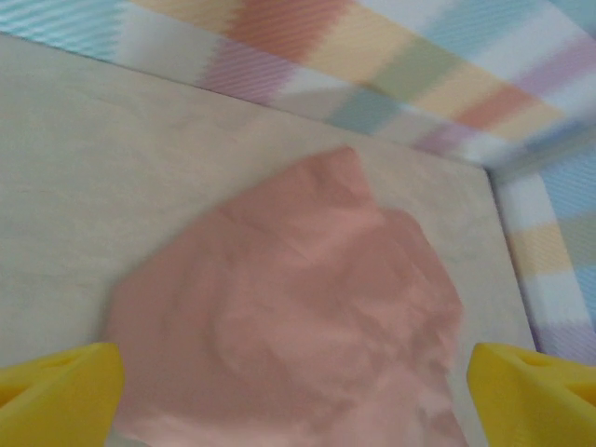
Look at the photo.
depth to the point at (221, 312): 0.31m
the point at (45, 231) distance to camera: 0.28m
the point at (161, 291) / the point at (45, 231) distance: 0.10m
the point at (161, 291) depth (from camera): 0.32m
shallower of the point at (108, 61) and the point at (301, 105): The point at (108, 61)
